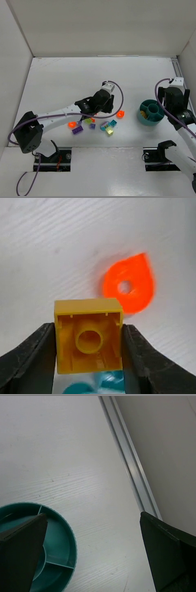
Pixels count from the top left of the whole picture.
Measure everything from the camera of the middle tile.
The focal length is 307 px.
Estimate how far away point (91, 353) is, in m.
0.154
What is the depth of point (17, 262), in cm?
25.9
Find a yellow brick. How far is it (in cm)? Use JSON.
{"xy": [88, 327], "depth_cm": 14.8}
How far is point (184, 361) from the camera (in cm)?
29.7
